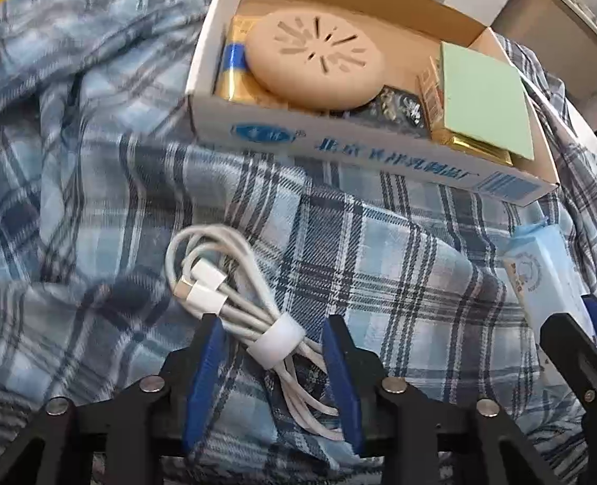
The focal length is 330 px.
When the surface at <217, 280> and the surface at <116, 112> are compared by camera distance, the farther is the surface at <116, 112>.
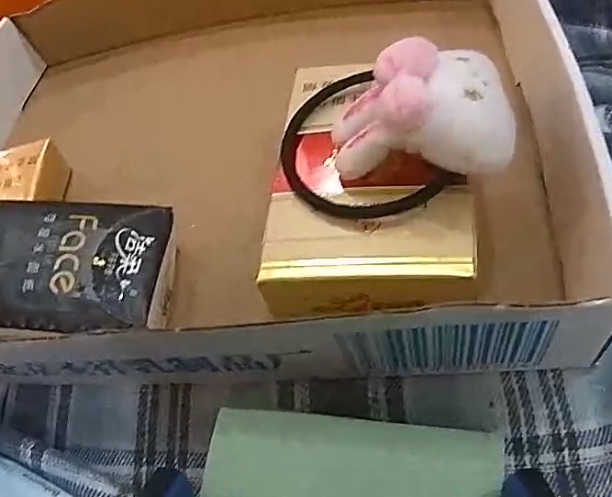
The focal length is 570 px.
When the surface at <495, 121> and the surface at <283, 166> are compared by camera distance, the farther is the surface at <283, 166>.
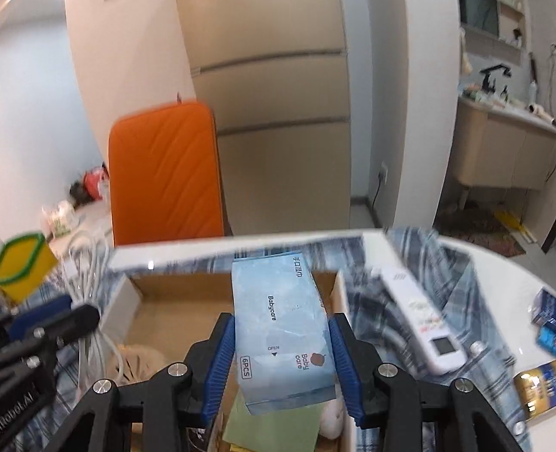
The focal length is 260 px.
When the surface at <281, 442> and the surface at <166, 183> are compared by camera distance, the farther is the surface at <166, 183>.
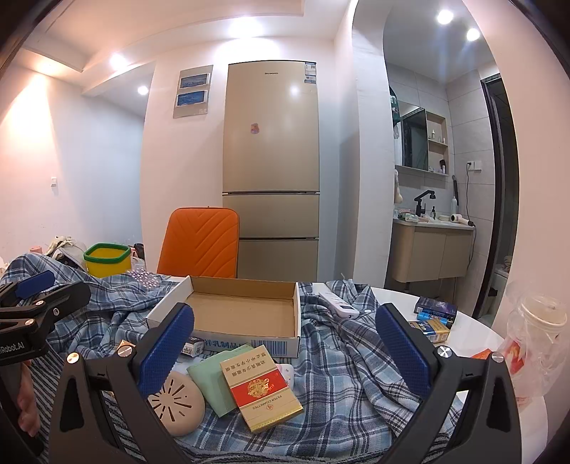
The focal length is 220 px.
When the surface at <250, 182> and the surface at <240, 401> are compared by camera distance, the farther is the surface at <250, 182>.
